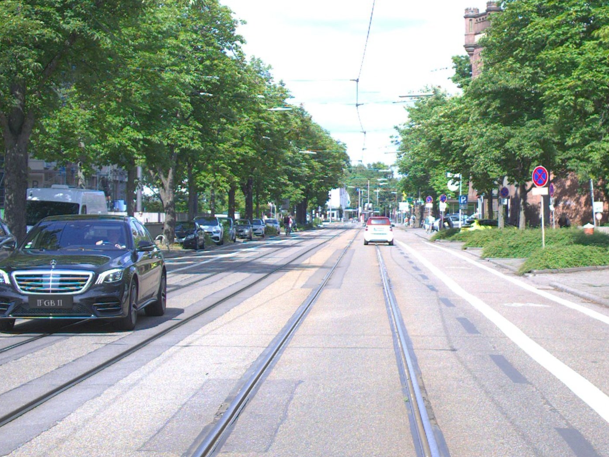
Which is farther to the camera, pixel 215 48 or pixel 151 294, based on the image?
pixel 215 48

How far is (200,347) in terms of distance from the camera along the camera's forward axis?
1730 cm

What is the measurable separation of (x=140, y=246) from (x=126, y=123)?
91.1ft

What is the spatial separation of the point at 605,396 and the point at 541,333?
23.1 ft

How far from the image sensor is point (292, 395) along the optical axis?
1272 centimetres

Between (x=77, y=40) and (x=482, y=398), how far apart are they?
31.2 metres

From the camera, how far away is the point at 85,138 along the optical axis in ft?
158

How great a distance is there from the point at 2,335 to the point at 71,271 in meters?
1.21

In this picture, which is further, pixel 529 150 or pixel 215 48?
pixel 529 150

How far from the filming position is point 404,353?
54.6 ft

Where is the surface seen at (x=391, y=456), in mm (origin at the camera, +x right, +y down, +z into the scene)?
(546, 1416, 9345)

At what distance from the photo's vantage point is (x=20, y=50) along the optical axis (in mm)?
33465

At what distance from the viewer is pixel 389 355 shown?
1634 centimetres

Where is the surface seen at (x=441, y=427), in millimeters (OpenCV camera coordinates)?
(991, 1426, 10804)

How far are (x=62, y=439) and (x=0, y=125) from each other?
3066cm

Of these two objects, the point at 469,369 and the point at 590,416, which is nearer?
the point at 590,416

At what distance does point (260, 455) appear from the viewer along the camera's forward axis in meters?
9.58

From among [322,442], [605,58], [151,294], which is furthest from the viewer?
[605,58]

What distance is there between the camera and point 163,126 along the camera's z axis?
186ft

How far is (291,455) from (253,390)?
343cm

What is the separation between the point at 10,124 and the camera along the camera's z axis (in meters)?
38.4

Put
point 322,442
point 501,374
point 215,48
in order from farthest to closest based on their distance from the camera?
point 215,48 > point 501,374 > point 322,442

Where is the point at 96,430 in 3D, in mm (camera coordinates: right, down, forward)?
(-1448, 1402, 10480)
